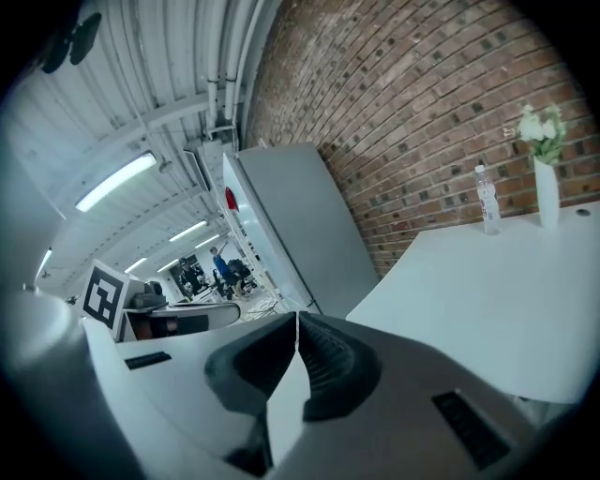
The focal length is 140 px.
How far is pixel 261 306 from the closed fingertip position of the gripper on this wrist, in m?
1.479

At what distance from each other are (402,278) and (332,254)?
0.393m

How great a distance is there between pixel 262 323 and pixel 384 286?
0.449 m

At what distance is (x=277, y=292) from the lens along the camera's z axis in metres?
1.129

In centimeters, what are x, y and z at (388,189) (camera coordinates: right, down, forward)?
(45.9, -26.7, 63.2)

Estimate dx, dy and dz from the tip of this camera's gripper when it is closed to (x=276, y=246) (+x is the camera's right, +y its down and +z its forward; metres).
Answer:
(-0.094, -0.035, 0.519)

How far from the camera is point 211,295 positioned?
82.23 inches

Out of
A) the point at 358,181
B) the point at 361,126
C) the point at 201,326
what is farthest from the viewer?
the point at 358,181

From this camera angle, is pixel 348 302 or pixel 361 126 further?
pixel 348 302

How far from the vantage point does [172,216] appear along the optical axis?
2869 millimetres

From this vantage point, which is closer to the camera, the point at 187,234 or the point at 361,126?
the point at 361,126

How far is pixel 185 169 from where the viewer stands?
74.55 inches

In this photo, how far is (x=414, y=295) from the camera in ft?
0.995

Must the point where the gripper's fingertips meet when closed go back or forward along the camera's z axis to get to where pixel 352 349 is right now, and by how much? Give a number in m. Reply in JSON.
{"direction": "back", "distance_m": 0.050}

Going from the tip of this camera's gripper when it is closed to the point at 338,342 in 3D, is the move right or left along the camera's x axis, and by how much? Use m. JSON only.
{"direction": "right", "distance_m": 0.029}

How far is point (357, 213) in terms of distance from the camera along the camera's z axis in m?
0.875

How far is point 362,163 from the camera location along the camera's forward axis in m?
0.677

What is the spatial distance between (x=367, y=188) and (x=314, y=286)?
61.0 cm

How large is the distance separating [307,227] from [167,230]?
4520 millimetres

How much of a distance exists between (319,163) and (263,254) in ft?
2.115

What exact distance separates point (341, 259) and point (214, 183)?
43.61 inches

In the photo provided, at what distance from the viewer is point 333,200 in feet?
2.614

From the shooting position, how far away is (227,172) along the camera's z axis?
2.120 ft

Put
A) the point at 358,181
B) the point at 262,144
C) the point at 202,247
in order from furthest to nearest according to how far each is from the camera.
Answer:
the point at 202,247
the point at 262,144
the point at 358,181

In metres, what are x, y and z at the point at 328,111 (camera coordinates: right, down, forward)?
(0.172, -0.756, 0.638)

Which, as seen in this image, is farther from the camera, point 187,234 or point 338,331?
point 187,234

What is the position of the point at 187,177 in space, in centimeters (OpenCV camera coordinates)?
(-208.0, -120.2, 211.1)
